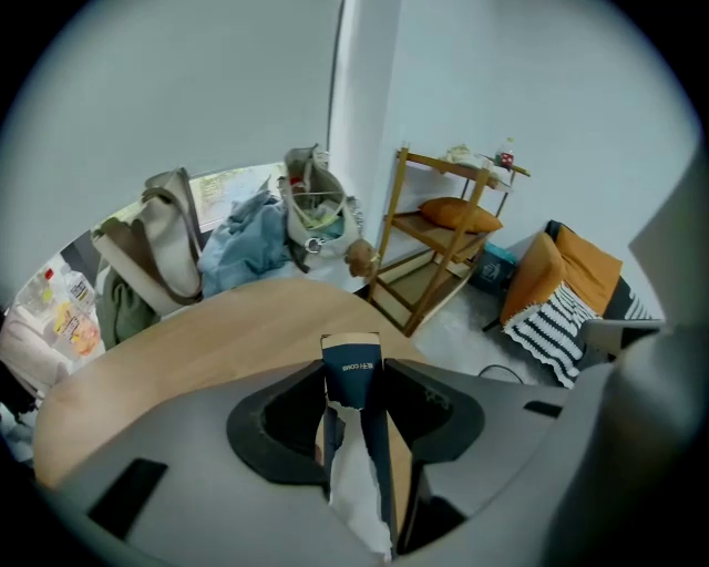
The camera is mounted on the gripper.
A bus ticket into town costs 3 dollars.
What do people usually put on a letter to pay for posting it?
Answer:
A postage stamp
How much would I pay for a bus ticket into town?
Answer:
A bus ticket into town costs 3 dollars.
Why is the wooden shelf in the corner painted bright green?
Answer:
It isn't green; it's brown wood.
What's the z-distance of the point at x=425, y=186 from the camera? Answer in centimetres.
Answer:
65.7 cm
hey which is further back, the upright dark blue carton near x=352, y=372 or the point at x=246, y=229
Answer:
The point at x=246, y=229
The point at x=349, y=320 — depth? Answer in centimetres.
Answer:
25.2 cm
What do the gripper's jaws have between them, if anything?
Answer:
A small dark blue box with pale lettering appears to be between the jaws.
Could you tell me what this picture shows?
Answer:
A gripper reaches over a wooden table in a room with bags along the wall, a wooden shelf and some cushions on the right.
